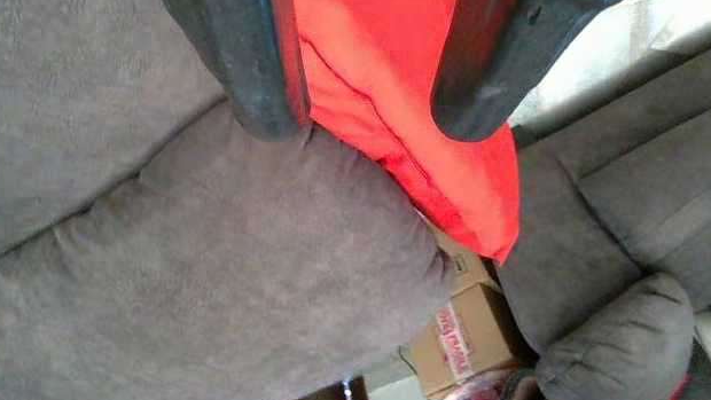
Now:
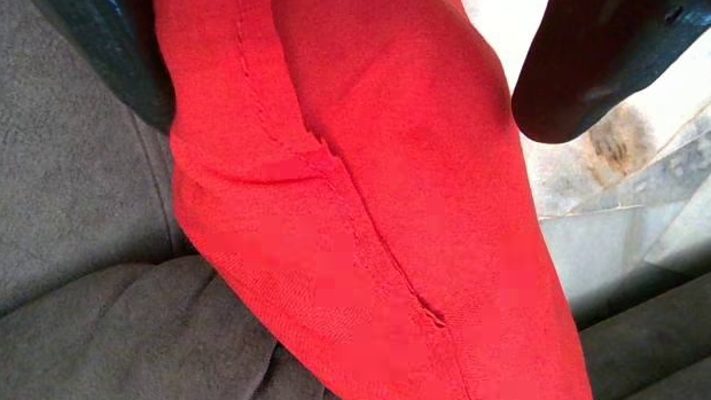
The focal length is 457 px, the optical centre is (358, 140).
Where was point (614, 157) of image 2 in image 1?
out of view
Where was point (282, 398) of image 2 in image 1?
[317, 147]
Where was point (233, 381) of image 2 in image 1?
[293, 142]
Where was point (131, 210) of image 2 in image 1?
hidden
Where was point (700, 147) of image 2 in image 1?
out of view
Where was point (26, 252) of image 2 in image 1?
[183, 102]
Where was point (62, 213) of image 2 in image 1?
[194, 81]
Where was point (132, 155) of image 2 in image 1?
hidden
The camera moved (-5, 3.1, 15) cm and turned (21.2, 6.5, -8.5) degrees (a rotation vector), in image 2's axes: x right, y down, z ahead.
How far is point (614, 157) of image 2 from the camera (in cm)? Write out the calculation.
Match in image 1: out of view, so can't triangulate
Depth by eye ≈ 78.5 cm
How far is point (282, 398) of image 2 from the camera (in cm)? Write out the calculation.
Match in image 1: (317, 147)
Lens distortion: small
Corrected for the turn = (317, 147) rotated by (-21.2, -6.5, 8.5) degrees = (244, 315)
Shift in y = 315 − 398 = -83 px
Pixels from centre = 315 − 140 = 175 px
Depth = (focal length × move down − pixels from centre × move ahead) / shift = (457 × 3.1 − 175 × 15) / (-83) = (1416.7 − 2625) / (-83) = -1208.3 / (-83) = 14.6 cm
